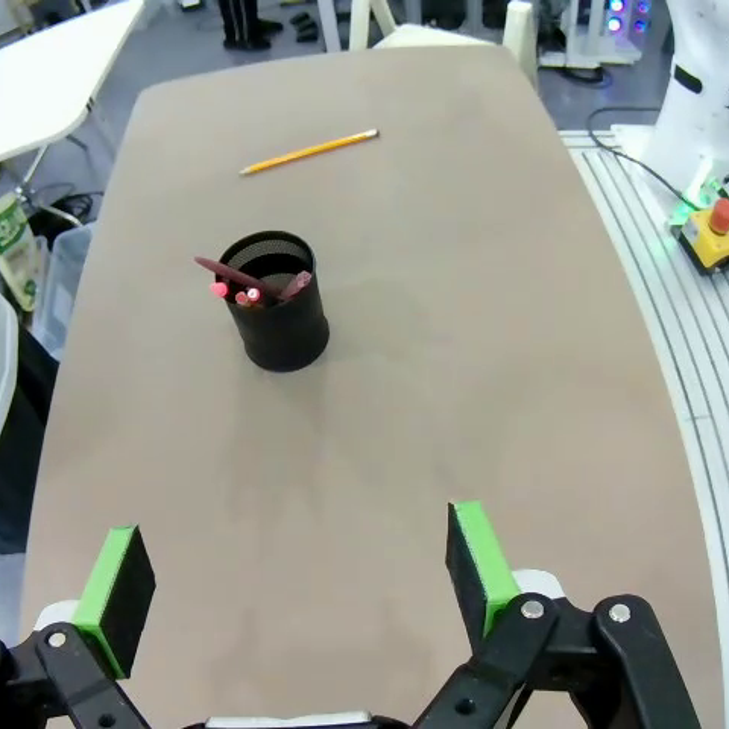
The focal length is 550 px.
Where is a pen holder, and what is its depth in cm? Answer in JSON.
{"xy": [286, 313], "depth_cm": 42.9}
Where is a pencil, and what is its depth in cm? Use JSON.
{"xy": [312, 149], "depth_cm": 64.5}
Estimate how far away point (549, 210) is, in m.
0.545
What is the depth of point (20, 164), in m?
2.312
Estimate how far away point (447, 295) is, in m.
0.515
